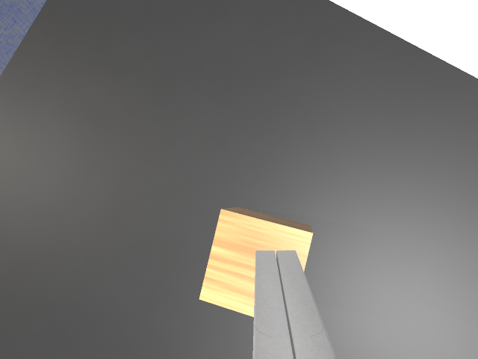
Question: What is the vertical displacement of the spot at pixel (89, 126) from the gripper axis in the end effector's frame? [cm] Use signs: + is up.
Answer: 3.7

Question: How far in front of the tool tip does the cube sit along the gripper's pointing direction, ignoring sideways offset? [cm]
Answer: 1.6

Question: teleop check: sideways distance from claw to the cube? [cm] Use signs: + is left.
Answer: 1.3

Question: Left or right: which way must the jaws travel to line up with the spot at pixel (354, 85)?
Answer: right

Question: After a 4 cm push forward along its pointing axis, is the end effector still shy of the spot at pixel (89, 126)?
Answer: Yes

